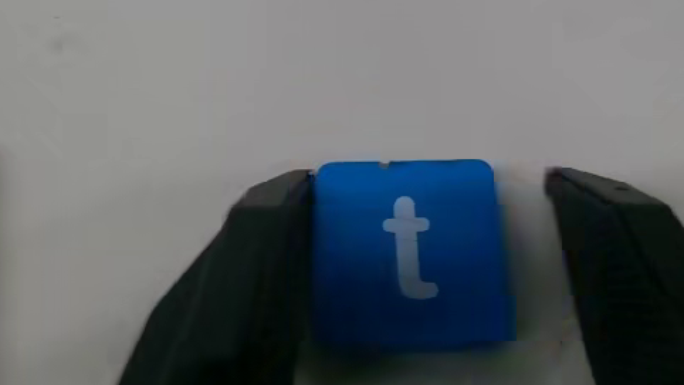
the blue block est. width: 3.1 cm.
